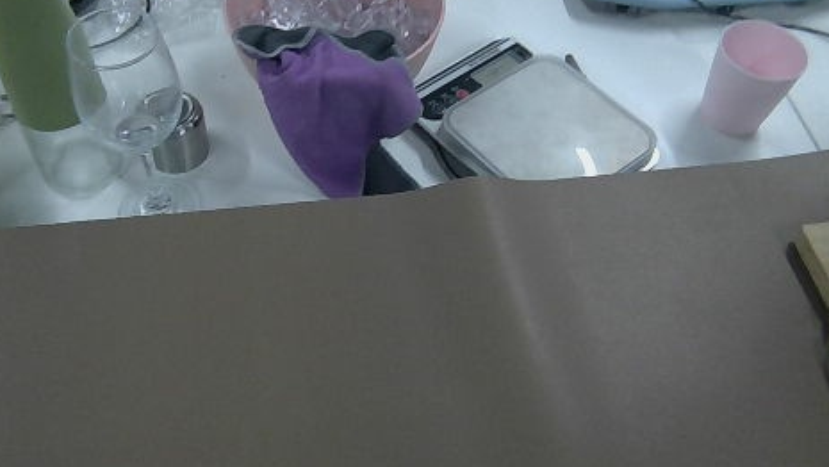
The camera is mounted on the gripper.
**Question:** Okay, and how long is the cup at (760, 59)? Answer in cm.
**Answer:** approximately 10.4 cm

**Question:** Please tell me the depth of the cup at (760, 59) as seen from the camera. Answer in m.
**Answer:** approximately 0.749 m

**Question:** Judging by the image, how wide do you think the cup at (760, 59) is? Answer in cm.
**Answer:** approximately 6.6 cm

